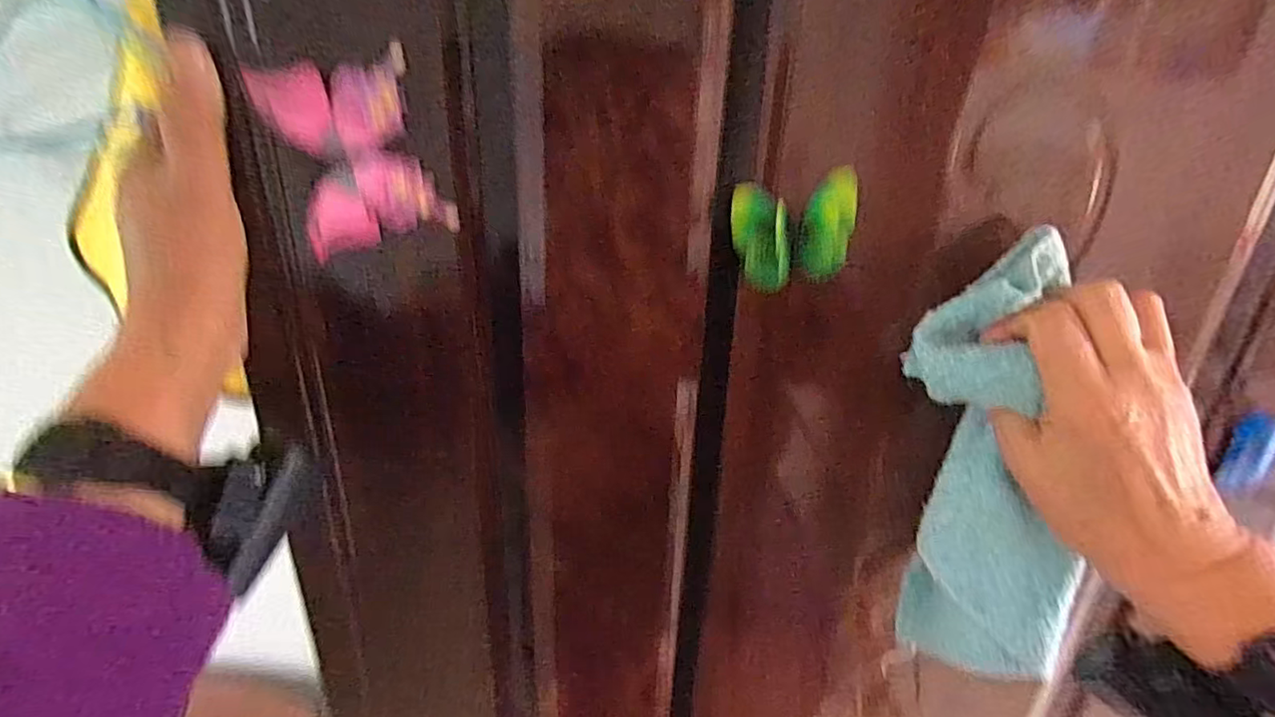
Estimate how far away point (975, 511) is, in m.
0.291
